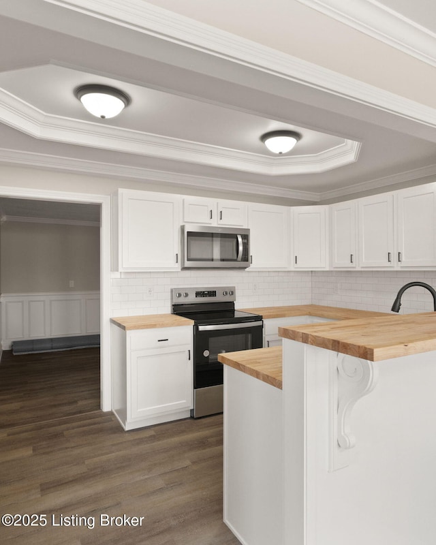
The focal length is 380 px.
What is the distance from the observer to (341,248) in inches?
167

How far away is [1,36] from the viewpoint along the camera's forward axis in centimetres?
133

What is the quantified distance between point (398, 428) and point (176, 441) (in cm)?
200

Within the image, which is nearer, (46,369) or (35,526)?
(35,526)

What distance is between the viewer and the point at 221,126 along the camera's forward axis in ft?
9.75

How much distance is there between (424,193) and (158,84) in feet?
8.91

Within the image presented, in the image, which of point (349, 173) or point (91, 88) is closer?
point (91, 88)

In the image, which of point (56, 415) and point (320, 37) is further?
point (56, 415)

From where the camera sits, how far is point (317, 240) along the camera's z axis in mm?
4457

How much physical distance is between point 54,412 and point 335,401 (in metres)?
3.31

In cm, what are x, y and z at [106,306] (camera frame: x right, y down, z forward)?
(-111, 34, 376)

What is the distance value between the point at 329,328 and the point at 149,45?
3.80 feet

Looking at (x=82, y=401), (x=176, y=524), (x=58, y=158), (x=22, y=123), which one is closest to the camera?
(x=176, y=524)

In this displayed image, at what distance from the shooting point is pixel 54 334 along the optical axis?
23.0ft

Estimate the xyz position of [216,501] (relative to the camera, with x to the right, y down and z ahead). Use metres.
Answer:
(-0.01, 1.39, 2.29)

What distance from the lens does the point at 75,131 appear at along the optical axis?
2945 millimetres

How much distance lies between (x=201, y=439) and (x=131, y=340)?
1.01 metres

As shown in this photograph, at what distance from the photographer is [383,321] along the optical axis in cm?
151

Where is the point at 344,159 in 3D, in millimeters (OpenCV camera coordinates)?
(1180, -1059, 3520)

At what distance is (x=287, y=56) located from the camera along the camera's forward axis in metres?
1.48

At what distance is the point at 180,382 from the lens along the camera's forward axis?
3477mm

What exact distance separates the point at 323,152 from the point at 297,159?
0.96ft

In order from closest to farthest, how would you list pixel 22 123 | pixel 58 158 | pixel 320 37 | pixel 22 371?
pixel 320 37
pixel 22 123
pixel 58 158
pixel 22 371
